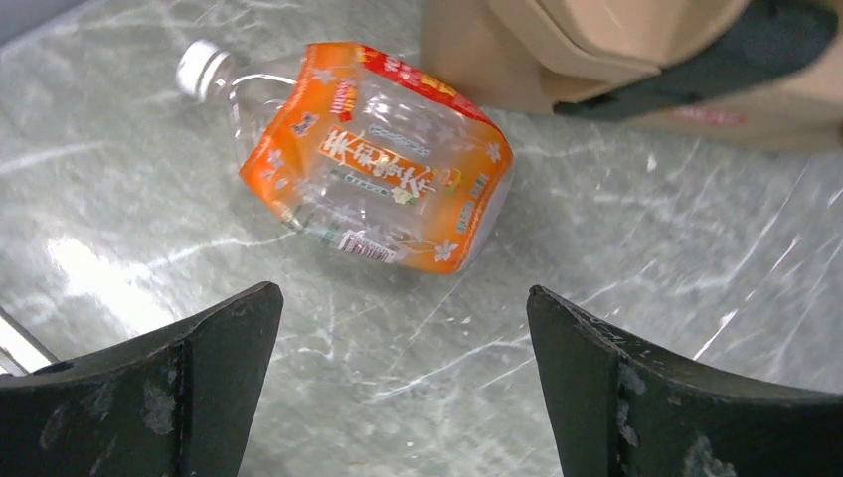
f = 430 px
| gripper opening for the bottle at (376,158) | 0.12 m |
